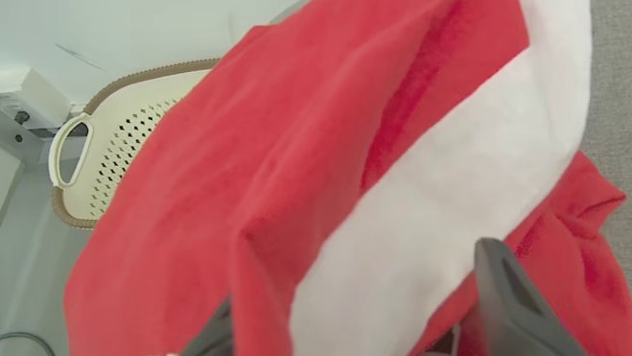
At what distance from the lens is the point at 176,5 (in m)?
0.47

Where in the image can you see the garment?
(357, 115)

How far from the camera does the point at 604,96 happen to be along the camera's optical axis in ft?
0.54

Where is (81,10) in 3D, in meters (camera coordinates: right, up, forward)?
(-0.225, 0.161, 0.493)

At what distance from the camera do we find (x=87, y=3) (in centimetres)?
48.5

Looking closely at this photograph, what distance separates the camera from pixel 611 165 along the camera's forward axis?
0.15m

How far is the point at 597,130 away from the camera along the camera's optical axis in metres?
0.16

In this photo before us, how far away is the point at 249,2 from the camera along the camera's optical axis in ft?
1.50

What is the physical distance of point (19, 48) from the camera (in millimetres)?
538

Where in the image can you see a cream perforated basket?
(117, 133)

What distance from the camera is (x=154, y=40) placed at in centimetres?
51.3
